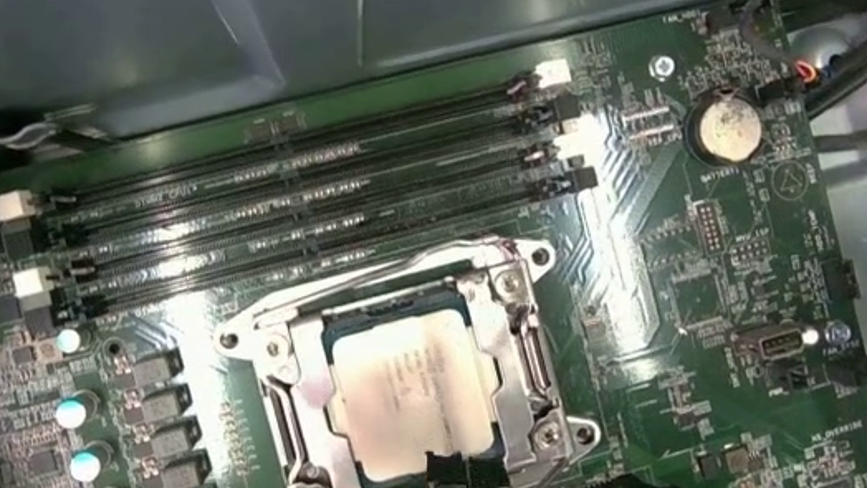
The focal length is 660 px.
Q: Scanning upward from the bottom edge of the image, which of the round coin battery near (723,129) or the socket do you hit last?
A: the round coin battery
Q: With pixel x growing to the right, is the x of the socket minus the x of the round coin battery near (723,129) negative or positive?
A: negative
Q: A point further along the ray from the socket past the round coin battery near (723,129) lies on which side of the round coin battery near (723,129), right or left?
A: right
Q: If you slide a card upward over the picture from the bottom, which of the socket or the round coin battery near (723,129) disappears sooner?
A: the socket
